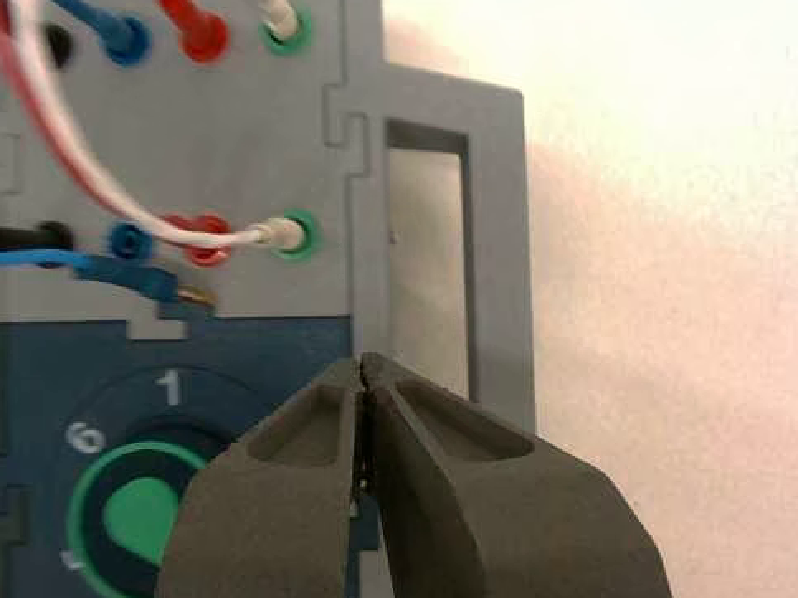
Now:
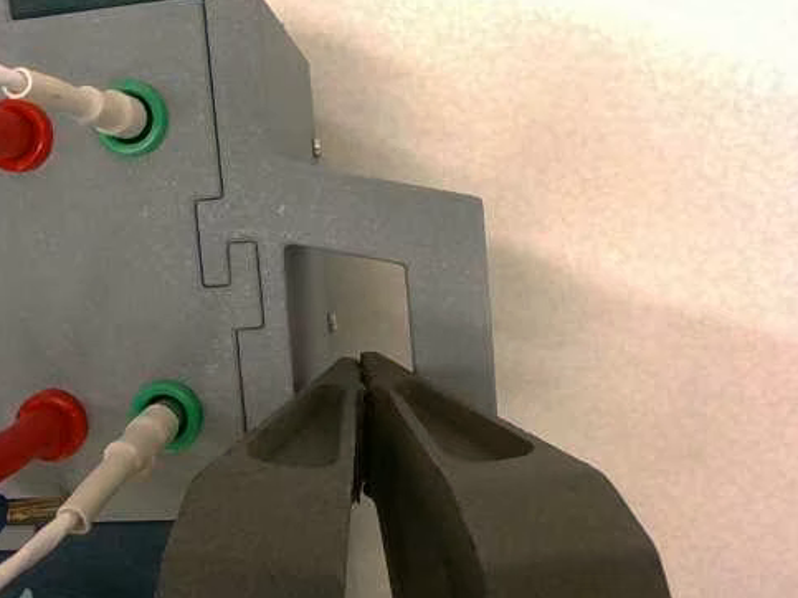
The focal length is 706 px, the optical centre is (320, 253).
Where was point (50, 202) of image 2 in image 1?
[219, 86]
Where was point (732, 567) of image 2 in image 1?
[680, 421]
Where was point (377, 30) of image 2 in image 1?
[429, 22]
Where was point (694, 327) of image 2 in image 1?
[649, 236]
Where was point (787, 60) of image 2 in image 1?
[708, 55]
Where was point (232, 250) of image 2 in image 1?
[348, 120]
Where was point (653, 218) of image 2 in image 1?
[619, 157]
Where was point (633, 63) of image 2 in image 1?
[605, 52]
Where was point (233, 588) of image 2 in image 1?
on the gripper
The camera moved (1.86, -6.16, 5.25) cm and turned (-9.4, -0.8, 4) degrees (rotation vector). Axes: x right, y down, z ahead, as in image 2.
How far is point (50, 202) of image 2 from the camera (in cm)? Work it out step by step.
In image 1: (219, 86)
Lens distortion: small
With the camera's turn undone = (219, 86) rotated by (9.4, 0.8, -4) degrees = (208, -34)
Shift in y = -34 - 202 = -236 px
Pixels from centre = -34 - 253 = -287 px
Depth = (focal length × move down - pixels from centre × move ahead) / shift = (706 × (-6.16) - (-287) × 5.25) / (-236) = (-4348.96 - (-1506.75)) / (-236) = -2842.21 / (-236) = 12.0 cm
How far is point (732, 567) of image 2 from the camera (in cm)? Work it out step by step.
In image 1: (680, 421)
Lens distortion: small
With the camera's turn undone = (680, 421) rotated by (9.4, 0.8, -4) degrees = (691, 278)
Shift in y = 278 - 567 = -289 px
Pixels from centre = 278 - 253 = 25 px
Depth = (focal length × move down - pixels from centre × move ahead) / shift = (706 × (-6.16) - 25 × 5.25) / (-289) = (-4348.96 - 131.25) / (-289) = -4480.21 / (-289) = 15.5 cm
